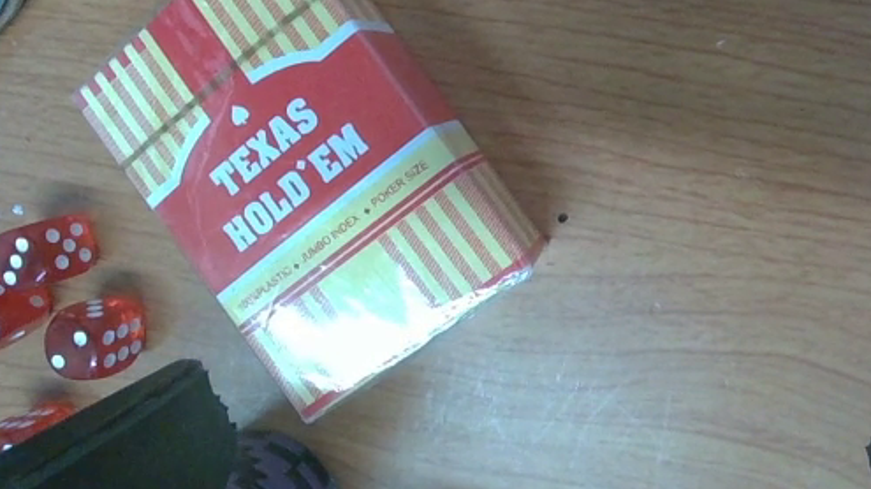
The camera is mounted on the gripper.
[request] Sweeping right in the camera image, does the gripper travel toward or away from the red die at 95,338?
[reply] Away from.
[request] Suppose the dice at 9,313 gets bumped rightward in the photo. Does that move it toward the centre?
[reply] Yes.
